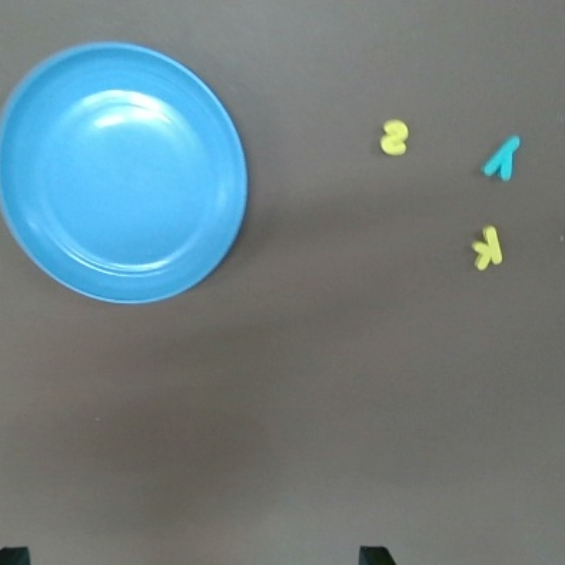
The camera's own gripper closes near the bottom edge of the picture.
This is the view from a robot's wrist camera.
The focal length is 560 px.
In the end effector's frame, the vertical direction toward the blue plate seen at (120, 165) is up.
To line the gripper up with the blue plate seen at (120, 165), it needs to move 8.0 cm left.
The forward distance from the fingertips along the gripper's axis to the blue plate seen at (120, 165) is 29.9 cm.
